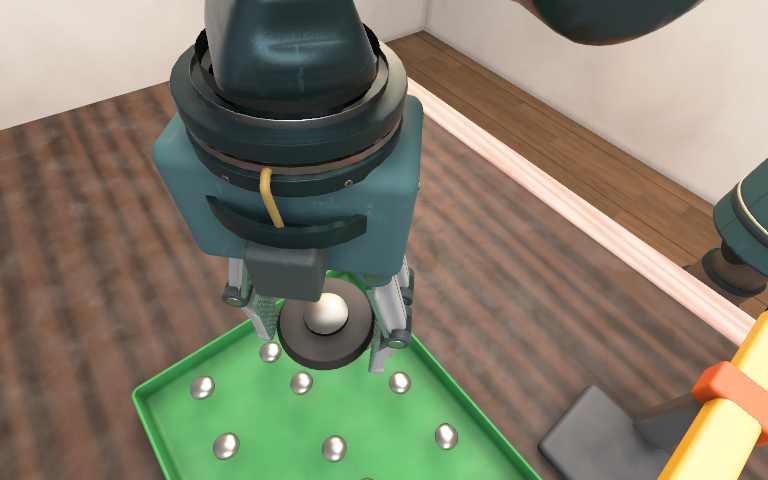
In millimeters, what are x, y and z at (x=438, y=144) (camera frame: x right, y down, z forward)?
(111, -195, 781)

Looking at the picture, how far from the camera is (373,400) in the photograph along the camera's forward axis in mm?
470

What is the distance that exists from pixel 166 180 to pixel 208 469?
0.388 meters

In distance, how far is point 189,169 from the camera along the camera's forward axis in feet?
0.496

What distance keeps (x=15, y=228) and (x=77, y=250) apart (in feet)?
0.372

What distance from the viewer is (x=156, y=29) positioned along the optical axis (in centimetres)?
168.3

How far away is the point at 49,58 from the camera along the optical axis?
1.515 m

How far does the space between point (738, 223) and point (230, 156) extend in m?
1.087

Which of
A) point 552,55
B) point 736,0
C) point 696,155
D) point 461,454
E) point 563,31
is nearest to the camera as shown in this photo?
point 563,31

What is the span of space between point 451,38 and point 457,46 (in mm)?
69

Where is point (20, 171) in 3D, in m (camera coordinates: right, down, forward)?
(-0.623, -0.117, 0.657)

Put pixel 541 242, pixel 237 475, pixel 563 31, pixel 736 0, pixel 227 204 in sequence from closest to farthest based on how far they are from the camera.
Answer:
1. pixel 563 31
2. pixel 227 204
3. pixel 237 475
4. pixel 541 242
5. pixel 736 0

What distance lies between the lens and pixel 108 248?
0.577 meters

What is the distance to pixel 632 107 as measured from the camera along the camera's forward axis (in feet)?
6.269

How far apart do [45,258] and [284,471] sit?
0.469 meters

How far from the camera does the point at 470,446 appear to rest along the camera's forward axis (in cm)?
44.7

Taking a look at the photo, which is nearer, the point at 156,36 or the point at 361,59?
the point at 361,59

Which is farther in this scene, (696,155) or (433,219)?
(696,155)

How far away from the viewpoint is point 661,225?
1.733 m

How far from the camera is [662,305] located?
0.587 meters

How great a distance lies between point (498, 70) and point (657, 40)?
0.878 metres

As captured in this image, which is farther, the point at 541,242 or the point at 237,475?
the point at 541,242

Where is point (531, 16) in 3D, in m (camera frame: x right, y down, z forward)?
(0.802, -1.216, 2.084)
